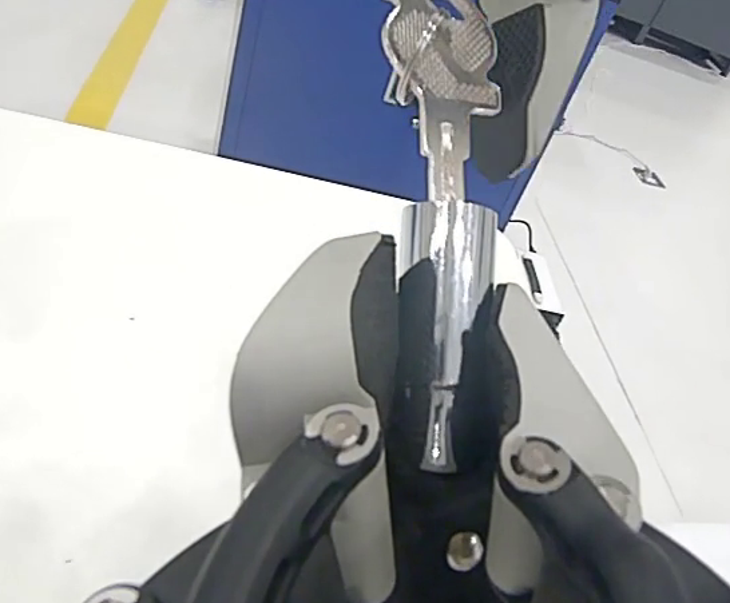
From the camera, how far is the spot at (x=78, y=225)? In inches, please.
20.5
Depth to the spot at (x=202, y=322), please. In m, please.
0.480
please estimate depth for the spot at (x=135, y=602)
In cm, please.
7.7
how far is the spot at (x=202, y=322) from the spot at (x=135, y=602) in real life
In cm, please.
41.3
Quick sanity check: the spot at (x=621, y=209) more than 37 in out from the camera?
yes
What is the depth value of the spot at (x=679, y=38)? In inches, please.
162.4
